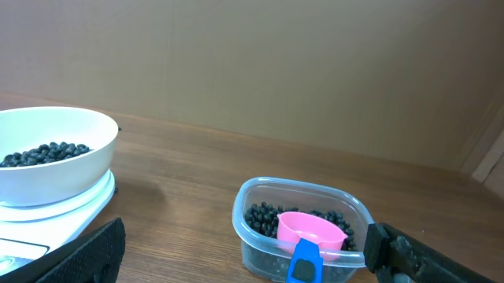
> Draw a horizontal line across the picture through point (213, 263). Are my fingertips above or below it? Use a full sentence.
In the picture, the fingertips are above point (213, 263).
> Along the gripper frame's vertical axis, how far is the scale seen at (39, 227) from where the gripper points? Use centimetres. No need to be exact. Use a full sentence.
In the gripper's frame, the vertical correction needed to align with the scale seen at (39, 227) is 13 cm down.
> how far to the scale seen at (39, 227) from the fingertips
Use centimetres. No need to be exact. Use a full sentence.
Measured at the fingertips, my distance to the scale seen at (39, 227) is 29 cm.
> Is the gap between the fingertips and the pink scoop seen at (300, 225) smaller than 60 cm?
yes
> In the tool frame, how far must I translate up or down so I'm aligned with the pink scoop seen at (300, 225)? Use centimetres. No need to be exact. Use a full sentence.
In gripper coordinates, the vertical correction needed to align with the pink scoop seen at (300, 225) is 15 cm down.
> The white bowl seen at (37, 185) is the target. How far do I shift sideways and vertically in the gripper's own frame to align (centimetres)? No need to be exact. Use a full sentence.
Aligning the claw with the white bowl seen at (37, 185) in the gripper's own frame takes 21 cm to the left and 7 cm down.
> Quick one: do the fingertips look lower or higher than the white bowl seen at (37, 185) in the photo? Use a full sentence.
In the photo, the fingertips appear lower than the white bowl seen at (37, 185).
